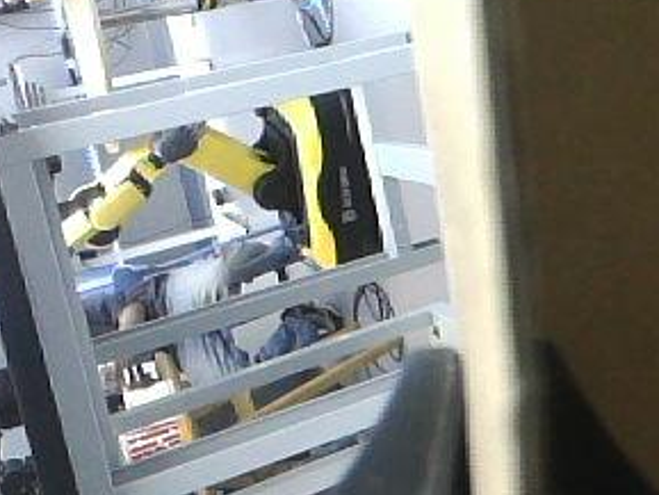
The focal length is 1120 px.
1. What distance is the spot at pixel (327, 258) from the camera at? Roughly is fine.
345 cm
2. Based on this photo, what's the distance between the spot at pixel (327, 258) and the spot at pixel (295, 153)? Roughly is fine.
34 cm
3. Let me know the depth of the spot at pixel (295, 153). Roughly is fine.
349 cm
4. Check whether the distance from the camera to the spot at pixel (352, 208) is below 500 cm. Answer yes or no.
yes
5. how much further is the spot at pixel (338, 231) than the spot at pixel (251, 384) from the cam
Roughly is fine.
74 cm
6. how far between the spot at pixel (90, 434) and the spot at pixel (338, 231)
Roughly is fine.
171 cm
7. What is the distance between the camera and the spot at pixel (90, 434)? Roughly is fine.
179 cm
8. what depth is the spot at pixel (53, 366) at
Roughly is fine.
176 cm
